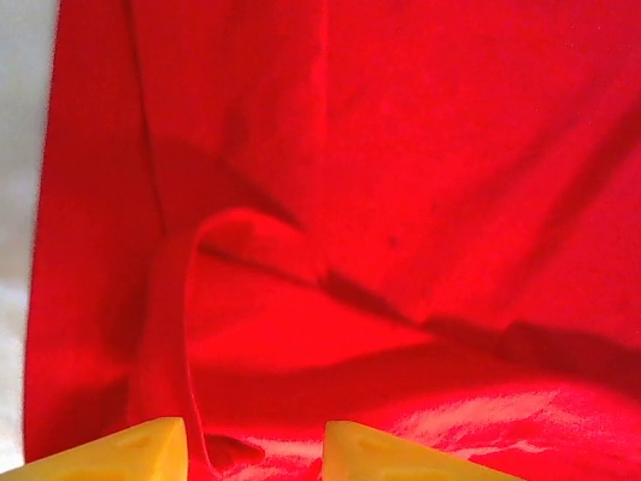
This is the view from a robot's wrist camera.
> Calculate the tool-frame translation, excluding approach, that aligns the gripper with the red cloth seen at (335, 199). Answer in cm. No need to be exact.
Shift 3 centimetres to the right and 2 centimetres up.
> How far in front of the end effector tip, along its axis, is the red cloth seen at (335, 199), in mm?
About 93 millimetres.
